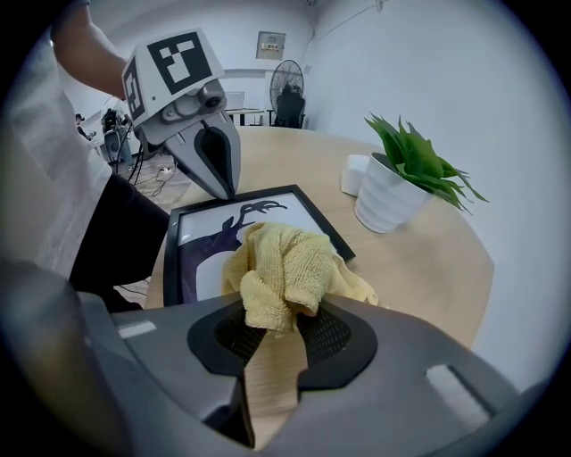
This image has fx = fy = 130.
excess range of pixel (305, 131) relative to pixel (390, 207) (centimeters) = 49.0
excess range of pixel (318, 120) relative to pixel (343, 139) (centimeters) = 103.1
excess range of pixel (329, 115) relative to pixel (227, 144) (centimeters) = 125.1
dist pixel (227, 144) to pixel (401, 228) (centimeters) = 31.9
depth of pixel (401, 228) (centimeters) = 20.9
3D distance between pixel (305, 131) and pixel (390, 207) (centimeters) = 68.4
